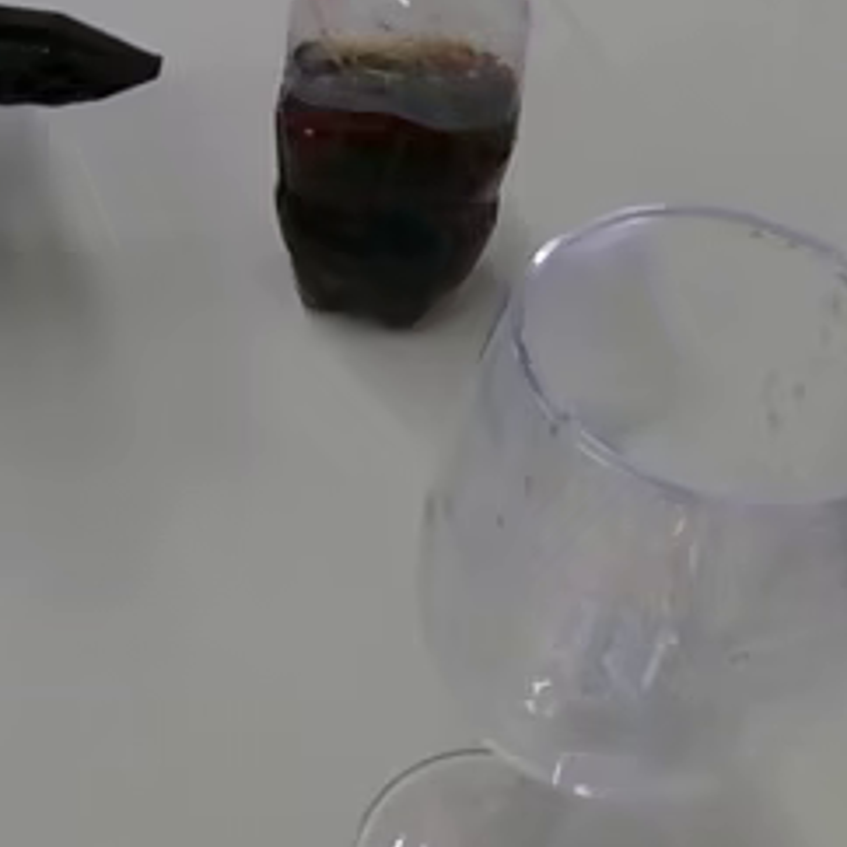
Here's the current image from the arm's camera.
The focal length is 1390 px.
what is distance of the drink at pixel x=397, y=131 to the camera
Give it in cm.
around 37.0 centimeters
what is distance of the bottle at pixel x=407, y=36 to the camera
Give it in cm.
around 35.7 centimeters
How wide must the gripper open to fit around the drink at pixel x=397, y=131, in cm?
around 6.1 centimeters
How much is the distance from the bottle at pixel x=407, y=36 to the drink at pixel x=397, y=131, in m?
around 0.025 meters
